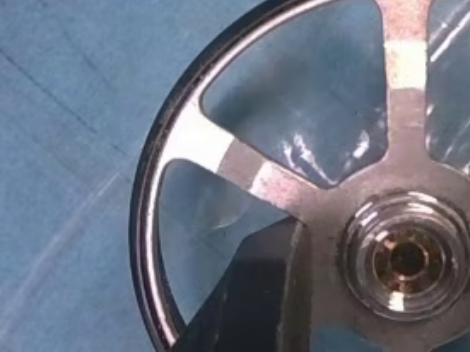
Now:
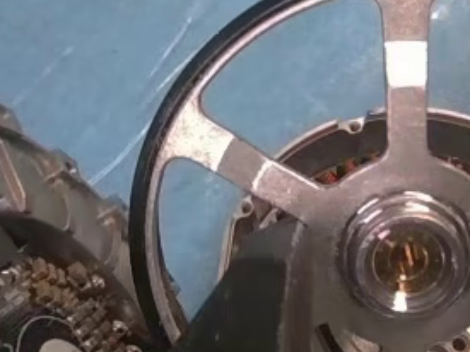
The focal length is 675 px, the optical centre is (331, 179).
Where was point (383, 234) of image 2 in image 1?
moved
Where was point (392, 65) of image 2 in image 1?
moved
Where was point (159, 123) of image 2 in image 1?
on the gripper
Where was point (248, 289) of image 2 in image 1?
on the gripper
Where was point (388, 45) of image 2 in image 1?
moved
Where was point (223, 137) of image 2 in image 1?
moved
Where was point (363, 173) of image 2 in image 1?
moved
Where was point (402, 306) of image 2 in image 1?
moved
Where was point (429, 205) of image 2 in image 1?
moved
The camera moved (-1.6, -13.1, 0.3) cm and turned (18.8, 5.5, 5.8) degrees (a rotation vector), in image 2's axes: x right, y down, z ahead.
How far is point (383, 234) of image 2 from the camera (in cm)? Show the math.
In image 1: it moved, so can't triangulate
Depth by eye: about 9.6 cm
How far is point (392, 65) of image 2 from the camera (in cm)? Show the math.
In image 1: it moved, so can't triangulate
Depth by eye: about 9.3 cm
